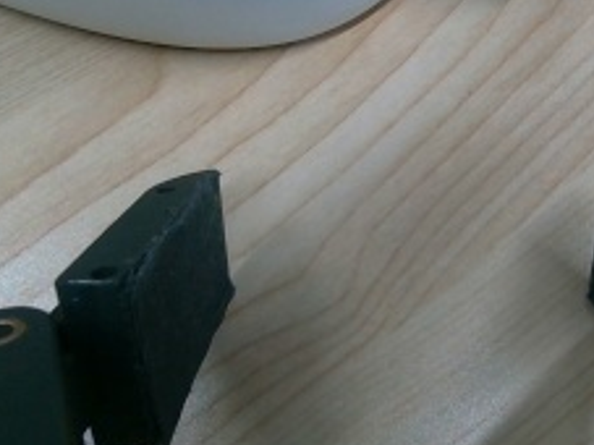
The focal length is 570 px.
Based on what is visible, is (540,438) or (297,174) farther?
(297,174)

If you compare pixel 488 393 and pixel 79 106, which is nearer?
pixel 488 393

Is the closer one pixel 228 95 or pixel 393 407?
pixel 393 407

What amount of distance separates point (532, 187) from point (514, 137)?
0.012 meters

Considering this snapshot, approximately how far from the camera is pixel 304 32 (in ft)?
0.407

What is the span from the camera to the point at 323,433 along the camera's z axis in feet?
0.304

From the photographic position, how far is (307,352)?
0.099 metres

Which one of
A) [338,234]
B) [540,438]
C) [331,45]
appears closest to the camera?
[540,438]

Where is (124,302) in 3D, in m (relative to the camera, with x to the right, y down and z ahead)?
(-0.019, 0.009, 0.067)

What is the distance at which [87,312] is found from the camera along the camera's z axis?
0.069m

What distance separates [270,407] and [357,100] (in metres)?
0.065

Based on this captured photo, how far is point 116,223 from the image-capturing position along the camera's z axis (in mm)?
81

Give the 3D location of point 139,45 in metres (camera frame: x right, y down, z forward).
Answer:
(-0.035, -0.040, 0.134)

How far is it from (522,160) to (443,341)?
41 millimetres

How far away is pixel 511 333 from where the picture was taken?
0.096 meters

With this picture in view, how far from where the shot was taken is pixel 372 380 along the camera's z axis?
3.75 inches

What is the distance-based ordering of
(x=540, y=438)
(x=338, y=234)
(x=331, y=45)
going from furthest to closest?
(x=331, y=45) > (x=338, y=234) > (x=540, y=438)

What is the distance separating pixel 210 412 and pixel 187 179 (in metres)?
0.039

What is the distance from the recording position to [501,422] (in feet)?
0.294

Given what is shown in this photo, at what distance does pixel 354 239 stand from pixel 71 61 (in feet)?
0.253

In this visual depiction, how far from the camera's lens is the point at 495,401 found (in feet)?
0.300

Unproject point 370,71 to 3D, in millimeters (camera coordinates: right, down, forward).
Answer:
(16, -33, 124)

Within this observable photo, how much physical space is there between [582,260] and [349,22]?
74 millimetres
